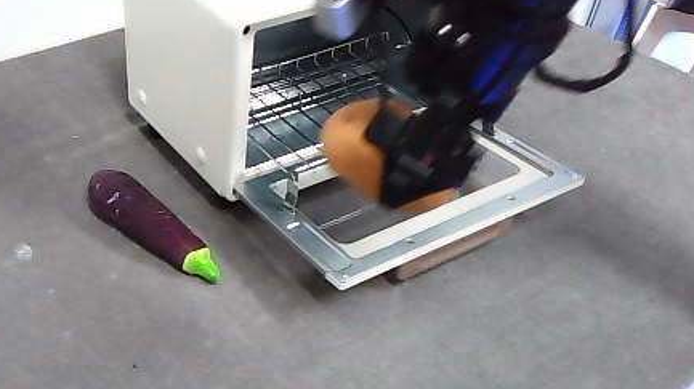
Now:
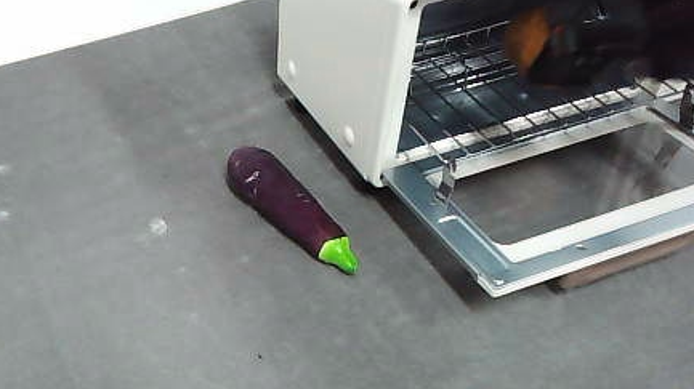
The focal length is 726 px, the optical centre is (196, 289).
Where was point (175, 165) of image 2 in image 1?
[36, 192]
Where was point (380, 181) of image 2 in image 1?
[233, 195]
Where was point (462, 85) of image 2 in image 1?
[298, 107]
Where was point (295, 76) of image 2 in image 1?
[146, 103]
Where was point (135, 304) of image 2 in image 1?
[6, 328]
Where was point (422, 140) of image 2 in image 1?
[267, 155]
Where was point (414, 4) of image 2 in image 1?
[246, 29]
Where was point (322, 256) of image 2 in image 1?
[186, 268]
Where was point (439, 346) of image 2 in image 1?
[299, 340]
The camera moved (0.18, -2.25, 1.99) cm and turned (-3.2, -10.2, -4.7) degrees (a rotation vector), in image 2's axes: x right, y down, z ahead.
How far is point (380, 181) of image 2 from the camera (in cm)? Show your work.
In image 1: (233, 195)
Lens distortion: small
With the camera's turn undone = (233, 195) rotated by (3.2, 10.2, 4.7) degrees = (376, 159)
Parallax in y = 159 - 181 = -22 px
Pixels from centre = 159 - 289 = -130 px
Depth = (focal length · move down - pixels from centre · move ahead) / parallax = (726 · (-2.25) - (-130) · 1.99) / (-22) = (-1633.5 - (-258.7)) / (-22) = -1374.8 / (-22) = 62.5 cm
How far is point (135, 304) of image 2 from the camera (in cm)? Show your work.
In image 1: (6, 328)
Lens distortion: small
With the camera's turn undone = (6, 328) rotated by (3.2, 10.2, 4.7) degrees = (138, 277)
Parallax in y = 277 - 304 = -27 px
Pixels from centre = 277 - 289 = -12 px
Depth = (focal length · move down - pixels from centre · move ahead) / parallax = (726 · (-2.25) - (-12) · 1.99) / (-27) = (-1633.5 - (-23.88)) / (-27) = -1609.62 / (-27) = 59.6 cm
